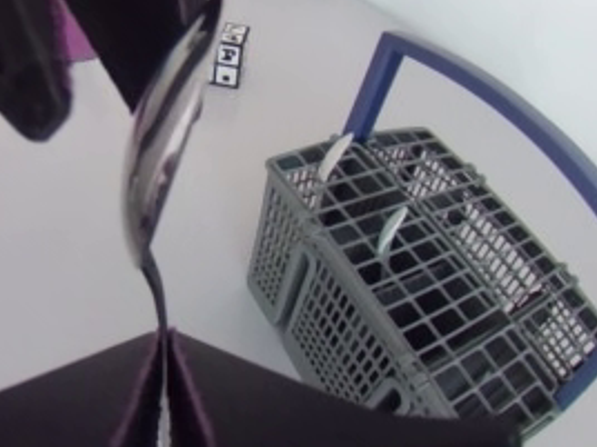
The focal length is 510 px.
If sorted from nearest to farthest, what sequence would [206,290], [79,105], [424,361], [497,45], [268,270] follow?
[424,361] < [268,270] < [206,290] < [79,105] < [497,45]

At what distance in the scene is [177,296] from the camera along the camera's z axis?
371mm

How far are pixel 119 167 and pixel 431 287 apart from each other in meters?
0.318

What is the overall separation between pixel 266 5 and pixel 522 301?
703 mm

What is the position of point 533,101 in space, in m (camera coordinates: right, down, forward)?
(0.378, -0.182, 0.721)

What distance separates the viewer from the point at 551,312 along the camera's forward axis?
278mm

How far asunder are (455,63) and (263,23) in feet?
1.887

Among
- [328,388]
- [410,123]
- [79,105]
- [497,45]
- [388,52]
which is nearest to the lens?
[388,52]

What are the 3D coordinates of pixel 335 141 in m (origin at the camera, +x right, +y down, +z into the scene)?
(0.026, -0.054, 0.337)

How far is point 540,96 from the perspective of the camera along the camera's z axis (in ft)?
2.325

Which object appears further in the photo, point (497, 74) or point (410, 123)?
point (497, 74)

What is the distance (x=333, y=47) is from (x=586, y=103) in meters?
0.397

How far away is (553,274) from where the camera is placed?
30.2 cm

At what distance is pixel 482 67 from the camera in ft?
2.562

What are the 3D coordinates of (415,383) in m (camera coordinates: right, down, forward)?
(0.058, 0.074, 0.227)

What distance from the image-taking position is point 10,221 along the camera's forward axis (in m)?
0.381

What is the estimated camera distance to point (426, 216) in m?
0.307

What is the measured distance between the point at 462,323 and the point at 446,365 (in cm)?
3.1

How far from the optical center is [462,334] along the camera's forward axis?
0.832 ft

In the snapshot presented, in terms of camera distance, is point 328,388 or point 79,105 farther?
point 79,105

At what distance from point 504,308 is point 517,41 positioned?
59.1cm

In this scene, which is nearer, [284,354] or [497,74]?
[284,354]

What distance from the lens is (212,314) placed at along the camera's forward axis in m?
0.366
